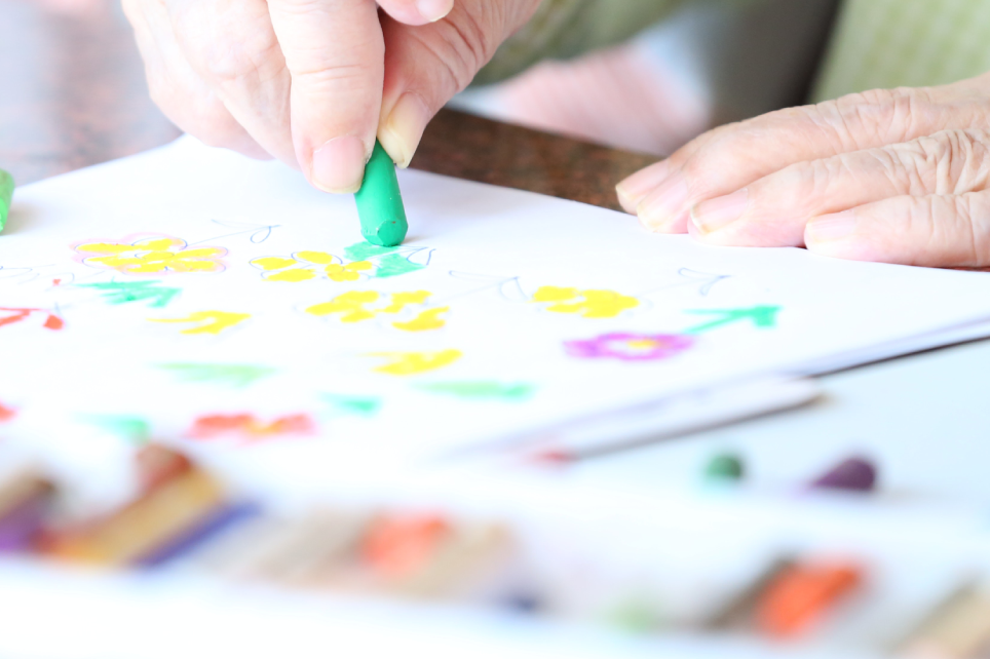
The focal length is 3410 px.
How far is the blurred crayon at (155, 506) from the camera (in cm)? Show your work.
Edges: (76, 564), (195, 463)
True size ≈ 3.0 cm
Size in the image = √((195 − 76)² + (564 − 463)²) = 156 px
Distance = focal length × true size / size in the image = 3410 × 3.0 / 156 = 65.6 cm
